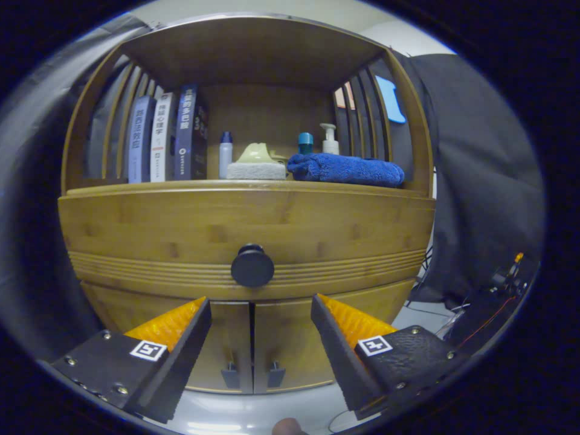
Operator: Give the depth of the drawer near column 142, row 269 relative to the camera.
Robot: 166 millimeters.
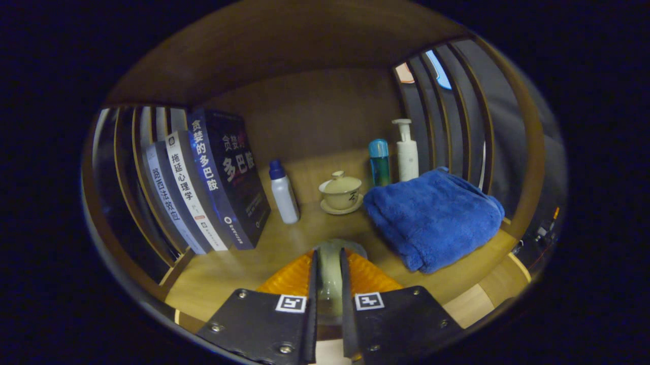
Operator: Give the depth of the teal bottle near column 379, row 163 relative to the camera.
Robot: 297 millimeters.
